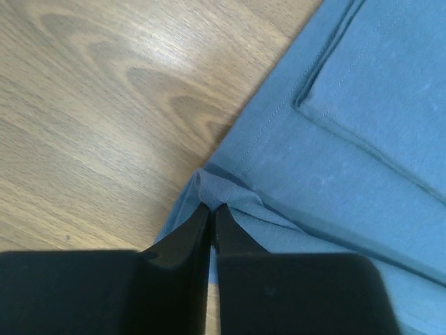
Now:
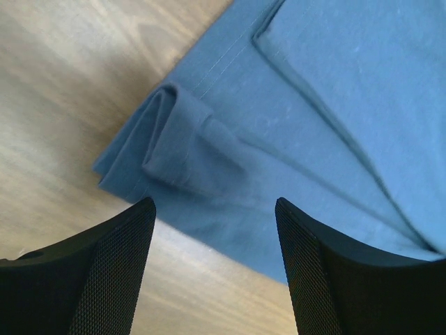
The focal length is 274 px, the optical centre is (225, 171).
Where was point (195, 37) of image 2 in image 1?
[236, 115]
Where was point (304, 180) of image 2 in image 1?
[372, 235]
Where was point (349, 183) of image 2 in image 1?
[433, 234]
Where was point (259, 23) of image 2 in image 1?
[300, 88]
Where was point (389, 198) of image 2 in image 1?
out of view
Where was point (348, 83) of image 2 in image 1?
[418, 125]
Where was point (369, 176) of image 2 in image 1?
out of view
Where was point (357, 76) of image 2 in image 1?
[431, 115]
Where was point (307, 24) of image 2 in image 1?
[357, 76]
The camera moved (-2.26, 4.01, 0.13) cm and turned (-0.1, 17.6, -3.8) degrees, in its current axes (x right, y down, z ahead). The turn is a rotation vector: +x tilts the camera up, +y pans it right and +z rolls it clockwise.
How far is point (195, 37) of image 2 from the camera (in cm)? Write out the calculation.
In image 1: (236, 115)
Lens distortion: small
With the camera's turn undone = (236, 115) rotated by (0.1, -17.6, 3.8) degrees = (154, 111)
Parallax in y = 111 - 37 = 74 px
Pixels from centre = 111 - 171 = -60 px
Depth = (focal length * move down - pixels from centre * move ahead) / parallax = (274 * 4.01 - (-60) * 0.13) / 74 = (1098.74 - (-7.8)) / 74 = 1106.54 / 74 = 15.0 cm
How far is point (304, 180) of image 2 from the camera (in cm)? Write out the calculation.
In image 1: (372, 235)
Lens distortion: small
With the camera's turn undone = (372, 235) rotated by (0.1, -17.6, 3.8) degrees = (272, 234)
Parallax in y = 234 - 180 = 54 px
Pixels from centre = 234 - 171 = 63 px
Depth = (focal length * move down - pixels from centre * move ahead) / parallax = (274 * 4.01 - 63 * 0.13) / 54 = (1098.74 - 8.19) / 54 = 1090.55 / 54 = 20.2 cm
